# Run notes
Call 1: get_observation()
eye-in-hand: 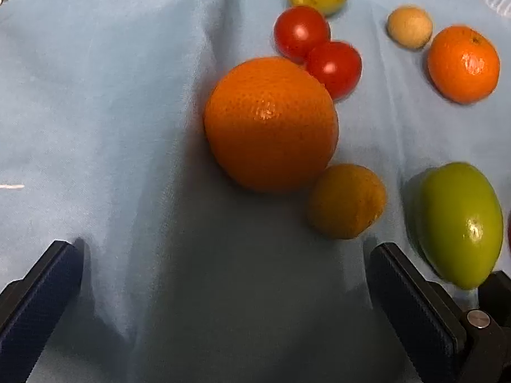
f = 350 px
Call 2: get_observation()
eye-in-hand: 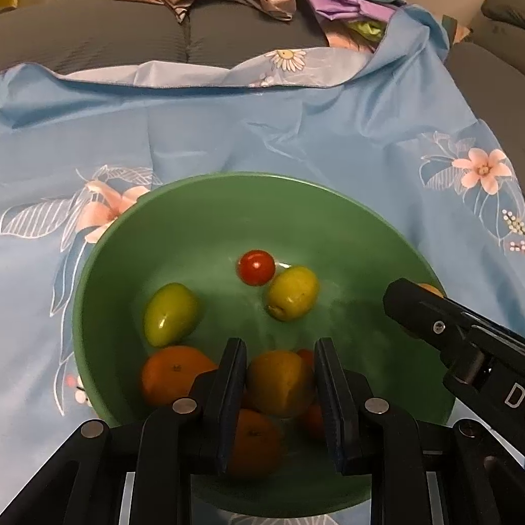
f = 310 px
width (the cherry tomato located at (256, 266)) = 0.03 metres
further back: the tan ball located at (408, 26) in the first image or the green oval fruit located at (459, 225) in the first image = the tan ball
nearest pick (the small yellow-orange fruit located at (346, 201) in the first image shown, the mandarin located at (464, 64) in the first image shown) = the small yellow-orange fruit
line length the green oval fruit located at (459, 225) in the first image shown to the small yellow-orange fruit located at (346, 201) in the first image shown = 0.04 metres
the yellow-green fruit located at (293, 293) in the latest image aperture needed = 0.04 metres
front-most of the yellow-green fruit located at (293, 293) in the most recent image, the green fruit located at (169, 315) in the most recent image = the green fruit
